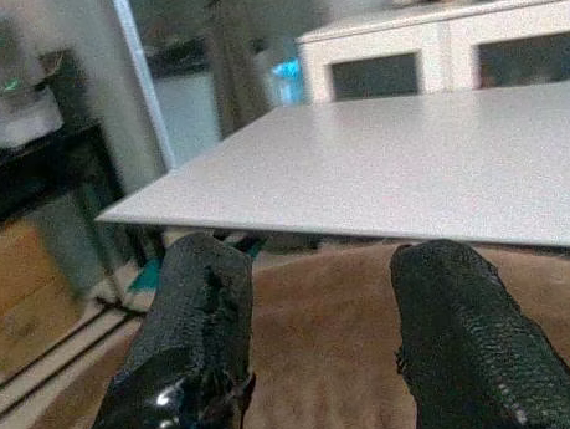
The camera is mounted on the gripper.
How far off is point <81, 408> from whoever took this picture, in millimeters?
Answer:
516 mm
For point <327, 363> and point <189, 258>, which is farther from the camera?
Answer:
point <327, 363>
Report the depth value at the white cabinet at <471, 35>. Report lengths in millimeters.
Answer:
1080 mm
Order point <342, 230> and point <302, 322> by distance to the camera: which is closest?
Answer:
point <302, 322>
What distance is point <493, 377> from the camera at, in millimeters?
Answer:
62 mm
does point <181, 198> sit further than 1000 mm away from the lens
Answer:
no
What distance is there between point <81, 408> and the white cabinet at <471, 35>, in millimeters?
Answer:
1014 mm
